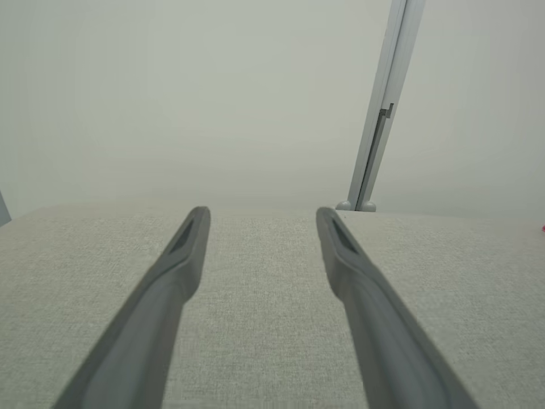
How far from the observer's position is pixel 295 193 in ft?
2.487

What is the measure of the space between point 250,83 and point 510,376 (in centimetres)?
62.6

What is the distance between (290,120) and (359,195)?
0.943ft

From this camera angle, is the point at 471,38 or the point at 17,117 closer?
the point at 471,38

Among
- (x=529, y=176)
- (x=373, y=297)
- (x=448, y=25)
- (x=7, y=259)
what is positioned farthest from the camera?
(x=529, y=176)

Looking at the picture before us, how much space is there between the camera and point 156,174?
0.726 metres

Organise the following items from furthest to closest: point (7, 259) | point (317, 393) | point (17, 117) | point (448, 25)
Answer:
point (17, 117), point (448, 25), point (7, 259), point (317, 393)

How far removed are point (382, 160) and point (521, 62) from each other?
0.371 meters

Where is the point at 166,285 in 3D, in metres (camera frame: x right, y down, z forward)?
(-0.028, 0.021, 0.072)

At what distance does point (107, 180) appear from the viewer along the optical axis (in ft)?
2.402

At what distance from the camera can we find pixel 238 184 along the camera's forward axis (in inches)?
29.24

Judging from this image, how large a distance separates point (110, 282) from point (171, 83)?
1.617ft

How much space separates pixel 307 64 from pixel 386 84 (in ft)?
0.621

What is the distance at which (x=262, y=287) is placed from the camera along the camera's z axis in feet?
0.939

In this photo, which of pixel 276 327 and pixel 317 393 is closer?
pixel 317 393

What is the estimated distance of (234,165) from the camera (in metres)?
0.716

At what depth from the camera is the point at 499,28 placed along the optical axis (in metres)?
0.572

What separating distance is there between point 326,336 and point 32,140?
2.737ft

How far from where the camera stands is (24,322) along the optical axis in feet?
0.768

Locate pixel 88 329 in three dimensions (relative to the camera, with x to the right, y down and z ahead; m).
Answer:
(-0.156, 0.106, 0.233)

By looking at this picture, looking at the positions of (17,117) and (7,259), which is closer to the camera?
(7,259)

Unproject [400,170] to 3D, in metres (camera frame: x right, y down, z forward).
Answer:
(0.339, -0.092, 0.735)

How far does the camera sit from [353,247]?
0.084 metres
